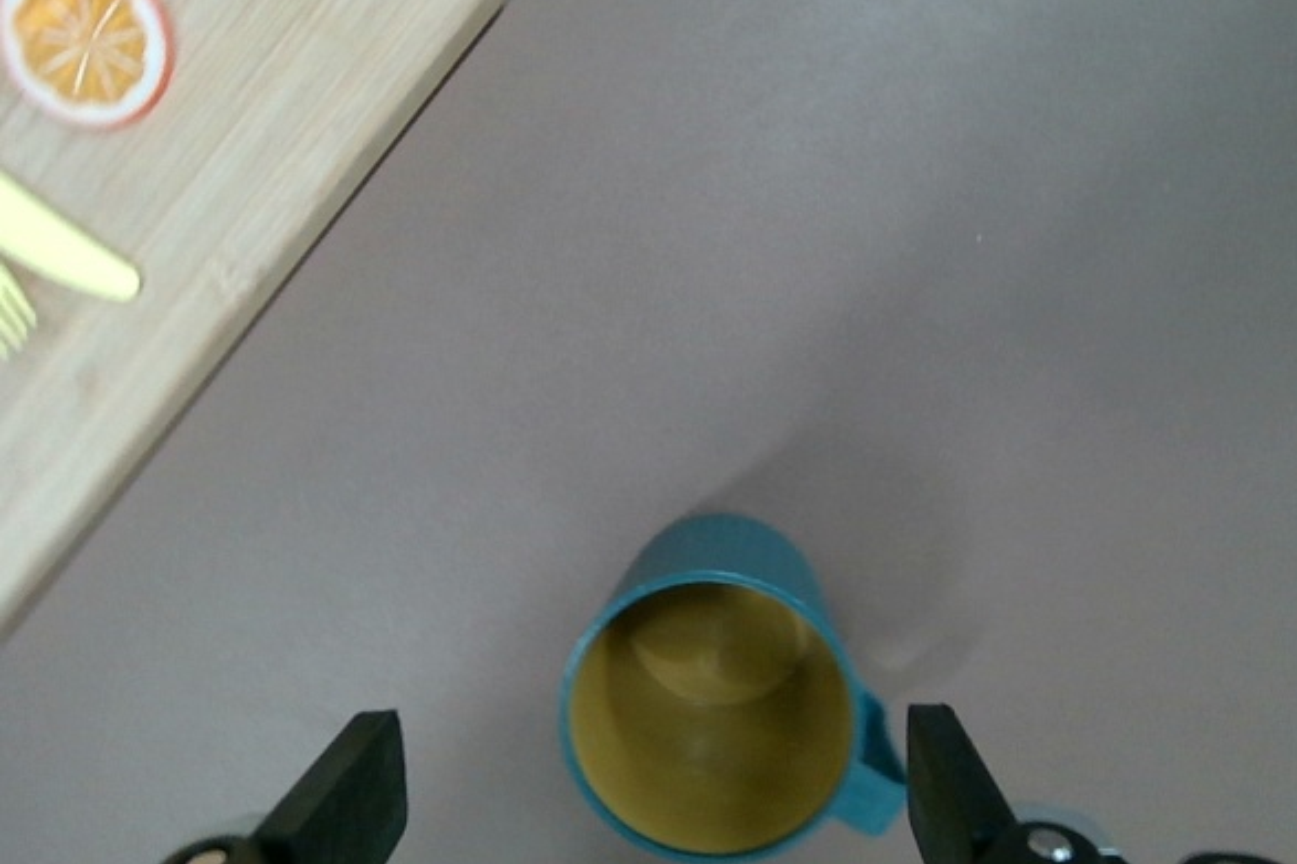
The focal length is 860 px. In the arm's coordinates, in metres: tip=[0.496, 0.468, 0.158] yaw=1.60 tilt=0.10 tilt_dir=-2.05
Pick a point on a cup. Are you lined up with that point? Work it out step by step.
Cup: pixel (712, 721)
Going straight down, the gripper lands at: (717, 541)
Error right in the image ≈ -0.002 m
Error up in the image ≈ -0.064 m
Image right, in the arm's axes = (cos(yaw), sin(yaw)) = (cos(1.60), sin(1.60)) = (-0.029, 1.000)
Image up, in the arm's axes = (-sin(yaw), cos(yaw)) = (-1.000, -0.029)
Move = error right × image right + error up × image up = -0.002 × (-0.029, 1.000) + (-0.064) × (-1.000, -0.029) = (0.064, 0.000) m
Target = tip + move = (0.496, 0.468) + (0.064, 0.000) = (0.560, 0.468) m
Distance to move = √(0.064² + 0.000²) = 0.064 m
Lined up (within 0.02 m)? 0.064 ≥ 0.02, so no
